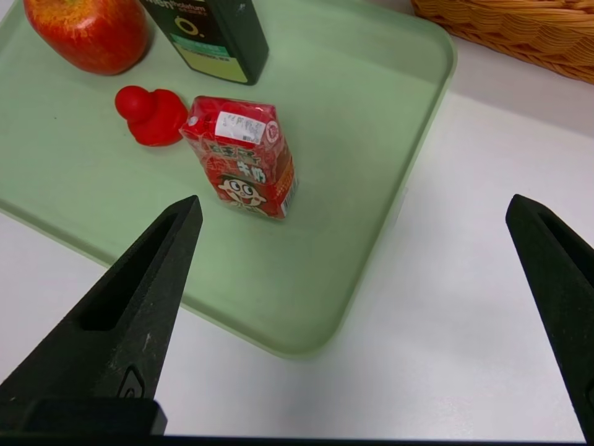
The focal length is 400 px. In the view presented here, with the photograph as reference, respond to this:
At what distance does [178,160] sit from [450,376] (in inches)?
9.83

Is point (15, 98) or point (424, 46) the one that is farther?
point (15, 98)

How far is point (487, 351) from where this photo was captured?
0.824ft

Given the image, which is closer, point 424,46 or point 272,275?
point 272,275

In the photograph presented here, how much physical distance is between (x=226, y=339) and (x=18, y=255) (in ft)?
0.603

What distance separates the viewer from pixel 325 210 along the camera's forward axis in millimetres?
289

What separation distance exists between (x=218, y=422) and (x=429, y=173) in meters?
0.226

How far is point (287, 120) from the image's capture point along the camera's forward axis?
1.019 ft

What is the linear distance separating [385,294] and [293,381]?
0.279ft

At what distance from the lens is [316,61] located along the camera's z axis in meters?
0.318

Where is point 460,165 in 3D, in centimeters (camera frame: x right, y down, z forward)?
(11.7, -4.1, 28.2)

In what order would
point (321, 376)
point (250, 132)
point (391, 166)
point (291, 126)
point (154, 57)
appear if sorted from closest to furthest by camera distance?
point (250, 132), point (321, 376), point (391, 166), point (291, 126), point (154, 57)

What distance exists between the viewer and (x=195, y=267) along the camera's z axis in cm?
29.5

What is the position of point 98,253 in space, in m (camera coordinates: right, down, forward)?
(-0.150, 0.023, 0.311)

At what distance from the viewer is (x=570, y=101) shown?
0.280m

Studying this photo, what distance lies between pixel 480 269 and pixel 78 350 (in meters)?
0.252

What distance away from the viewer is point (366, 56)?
0.312 meters

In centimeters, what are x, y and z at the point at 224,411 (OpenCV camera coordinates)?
(-4.8, 12.6, 27.0)

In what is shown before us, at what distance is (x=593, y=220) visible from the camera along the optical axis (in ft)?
0.848

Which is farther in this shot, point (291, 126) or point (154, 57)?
point (154, 57)

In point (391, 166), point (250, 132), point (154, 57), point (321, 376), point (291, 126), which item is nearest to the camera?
point (250, 132)

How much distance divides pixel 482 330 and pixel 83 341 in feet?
0.809

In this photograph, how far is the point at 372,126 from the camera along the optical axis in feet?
0.977
